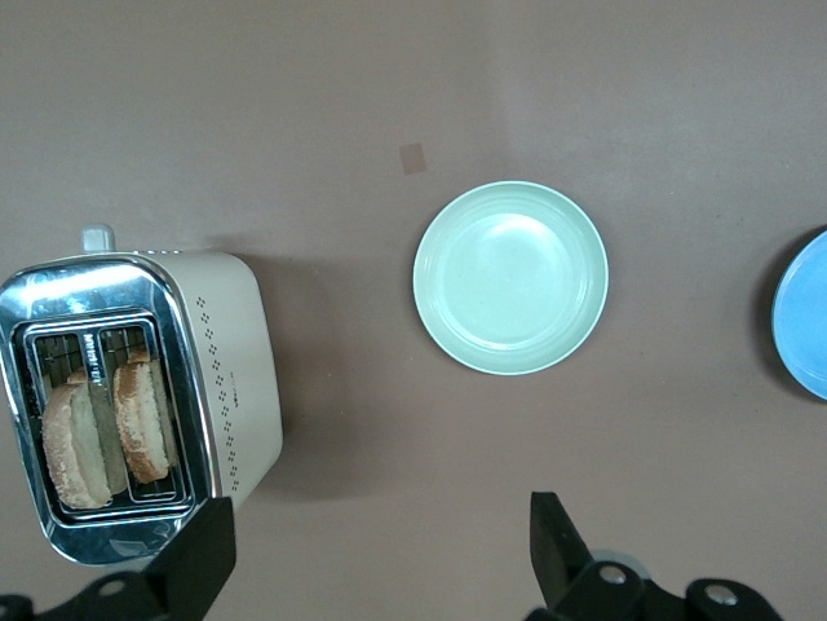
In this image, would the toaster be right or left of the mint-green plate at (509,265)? left
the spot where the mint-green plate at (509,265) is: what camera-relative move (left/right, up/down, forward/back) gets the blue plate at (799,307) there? left: 30.3 cm, then up: 4.4 cm, then forward: 0.8 cm
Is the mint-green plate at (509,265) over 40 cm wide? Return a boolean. false
